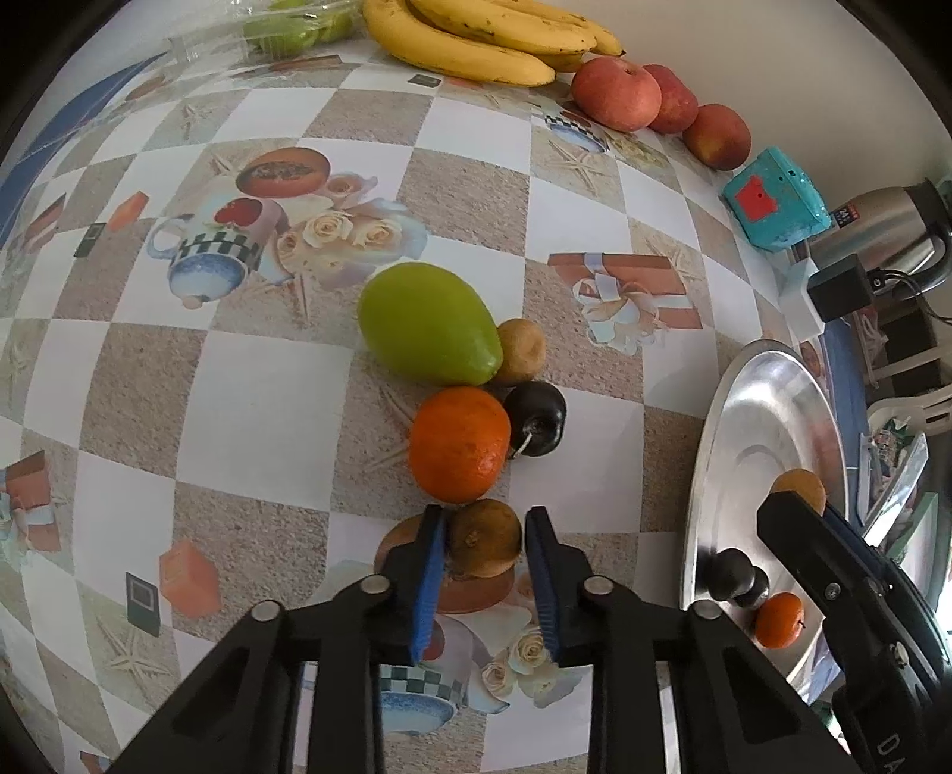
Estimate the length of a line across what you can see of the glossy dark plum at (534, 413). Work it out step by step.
Real span ≈ 2.7 cm
Endpoints: (531, 380), (540, 456)
Apparent span = √((540 − 531)² + (456 − 380)²) = 77 px
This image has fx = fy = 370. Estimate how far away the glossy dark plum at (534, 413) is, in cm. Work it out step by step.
Depth = focal length × real span / apparent span = 370 × 2.7 / 77 = 13.0 cm
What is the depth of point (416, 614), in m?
0.072
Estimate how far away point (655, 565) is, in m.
0.152
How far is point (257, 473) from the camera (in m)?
0.114
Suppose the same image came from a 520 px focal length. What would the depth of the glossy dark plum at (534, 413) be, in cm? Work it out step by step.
Depth = focal length × real span / apparent span = 520 × 2.7 / 77 = 18.2 cm
